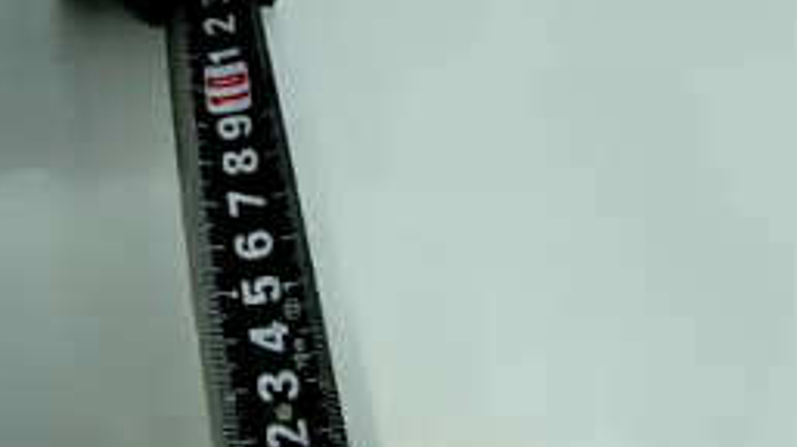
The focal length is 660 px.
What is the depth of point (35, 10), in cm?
18.4
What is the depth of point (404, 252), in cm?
14.6
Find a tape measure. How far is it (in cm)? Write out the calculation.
Location: (268, 349)
Opposite edges: (192, 281), (308, 258)
Apparent size = √((308 − 192)² + (281 − 258)²) = 118 px
True size ≈ 2.3 cm
Depth = focal length × true size / apparent size = 660 × 2.3 / 118 = 12.9 cm
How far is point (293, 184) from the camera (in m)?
0.136
